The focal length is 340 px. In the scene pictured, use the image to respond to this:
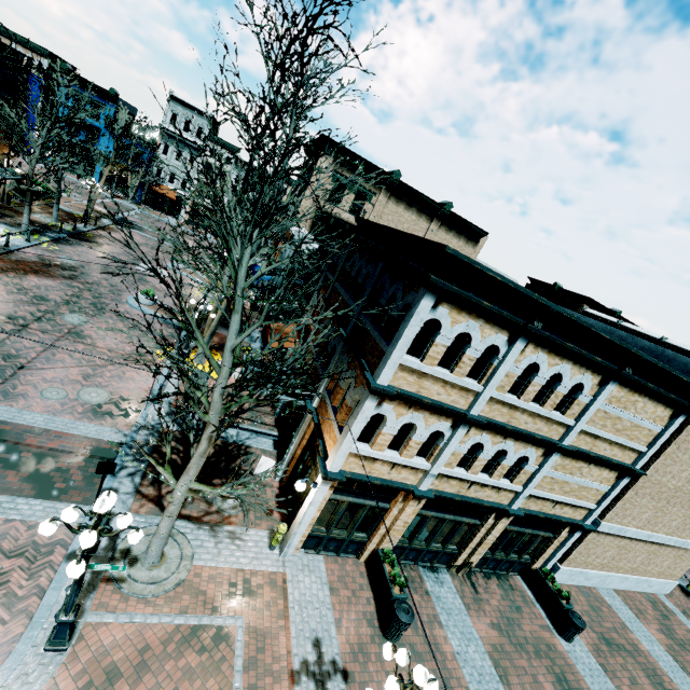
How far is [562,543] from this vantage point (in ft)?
44.5

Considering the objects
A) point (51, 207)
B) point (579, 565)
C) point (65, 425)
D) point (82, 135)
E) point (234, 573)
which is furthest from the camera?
point (82, 135)

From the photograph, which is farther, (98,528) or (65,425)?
(65,425)

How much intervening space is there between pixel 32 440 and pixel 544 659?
680 inches

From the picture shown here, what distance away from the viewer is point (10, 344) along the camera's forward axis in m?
13.1

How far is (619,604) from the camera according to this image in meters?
15.4

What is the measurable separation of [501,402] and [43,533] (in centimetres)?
1024

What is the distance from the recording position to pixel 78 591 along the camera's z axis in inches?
242

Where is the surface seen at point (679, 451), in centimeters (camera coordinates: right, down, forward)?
(1249, 396, 1288)

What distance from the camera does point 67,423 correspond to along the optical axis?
11.1 m

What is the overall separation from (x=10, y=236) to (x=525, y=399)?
2875cm

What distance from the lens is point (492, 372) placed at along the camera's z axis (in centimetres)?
918

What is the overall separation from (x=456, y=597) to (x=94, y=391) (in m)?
14.8

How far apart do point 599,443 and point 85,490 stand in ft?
51.9

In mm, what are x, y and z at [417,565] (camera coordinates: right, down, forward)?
(2581, 7819, 12234)

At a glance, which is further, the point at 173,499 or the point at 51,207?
the point at 51,207

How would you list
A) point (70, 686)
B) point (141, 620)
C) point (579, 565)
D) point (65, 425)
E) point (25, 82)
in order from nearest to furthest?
point (70, 686) → point (141, 620) → point (65, 425) → point (579, 565) → point (25, 82)

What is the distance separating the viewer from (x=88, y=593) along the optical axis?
24.4 ft

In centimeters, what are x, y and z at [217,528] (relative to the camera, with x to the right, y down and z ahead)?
(-373, 536, 1006)

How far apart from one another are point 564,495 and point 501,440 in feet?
14.5

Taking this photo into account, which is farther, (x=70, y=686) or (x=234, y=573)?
(x=234, y=573)

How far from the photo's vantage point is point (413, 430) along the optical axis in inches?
377

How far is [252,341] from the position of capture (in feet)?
75.5
